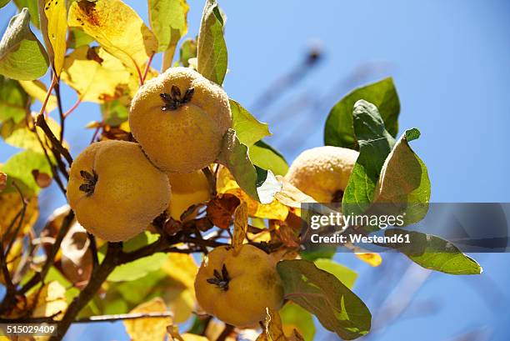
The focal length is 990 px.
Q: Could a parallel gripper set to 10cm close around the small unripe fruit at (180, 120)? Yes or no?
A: yes
